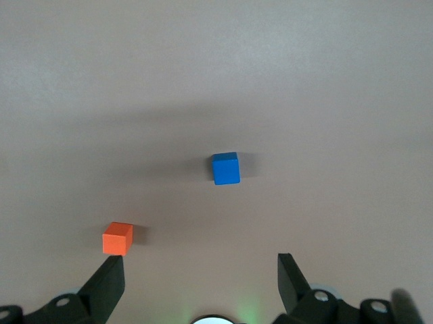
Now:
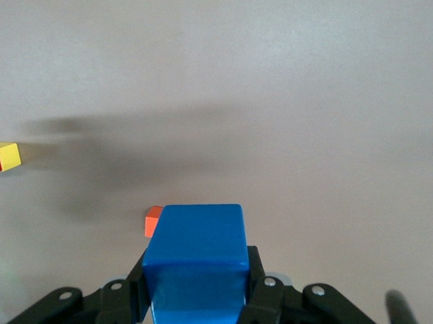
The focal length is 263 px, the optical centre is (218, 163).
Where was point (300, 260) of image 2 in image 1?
[257, 270]
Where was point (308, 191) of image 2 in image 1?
[261, 204]
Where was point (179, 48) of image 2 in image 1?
[129, 70]
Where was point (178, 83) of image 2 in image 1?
[129, 103]
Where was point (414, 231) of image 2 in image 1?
[360, 238]
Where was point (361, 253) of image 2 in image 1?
[314, 260]
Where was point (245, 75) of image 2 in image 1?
[194, 96]
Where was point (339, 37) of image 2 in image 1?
[279, 60]
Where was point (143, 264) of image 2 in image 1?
on the gripper
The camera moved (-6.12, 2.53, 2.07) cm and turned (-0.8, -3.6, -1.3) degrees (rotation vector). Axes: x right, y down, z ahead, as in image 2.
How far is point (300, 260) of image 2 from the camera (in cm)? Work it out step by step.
Match in image 1: (257, 270)
Lens distortion: small
With the camera's turn undone = (257, 270) rotated by (0.8, 3.6, 1.3) degrees = (271, 268)
Disparity in x = 271 - 300 = -29 px
Pixels from centre = 271 - 218 = 53 px
Depth = (focal length * move right - pixels from centre * move ahead) / disparity = (263 * (-6.12) - 53 * 2.07) / (-29) = (-1609.56 - 109.71) / (-29) = -1719.27 / (-29) = 59.3 cm
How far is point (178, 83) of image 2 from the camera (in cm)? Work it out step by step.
Match in image 1: (129, 103)
Lens distortion: small
With the camera's turn undone = (129, 103) rotated by (0.8, 3.6, 1.3) degrees = (148, 99)
Disparity in x = 148 - 178 = -30 px
Pixels from centre = 148 - 218 = -70 px
Depth = (focal length * move right - pixels from centre * move ahead) / disparity = (263 * (-6.12) - (-70) * 2.07) / (-30) = (-1609.56 - (-144.9)) / (-30) = -1464.66 / (-30) = 48.8 cm
